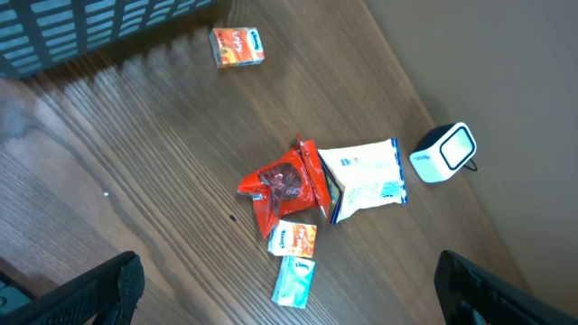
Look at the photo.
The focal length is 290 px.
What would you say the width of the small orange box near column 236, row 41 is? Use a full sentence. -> The breadth of the small orange box near column 236, row 41 is about 3.0 inches.
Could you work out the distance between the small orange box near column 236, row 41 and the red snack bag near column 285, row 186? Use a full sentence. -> The Euclidean distance from the small orange box near column 236, row 41 to the red snack bag near column 285, row 186 measures 8.9 inches.
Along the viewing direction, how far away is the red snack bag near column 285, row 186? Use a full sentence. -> Along the camera's viewing axis, the red snack bag near column 285, row 186 is 17.1 inches out.
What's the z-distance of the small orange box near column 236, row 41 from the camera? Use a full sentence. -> By my estimate, the small orange box near column 236, row 41 is 17.1 inches from the camera.
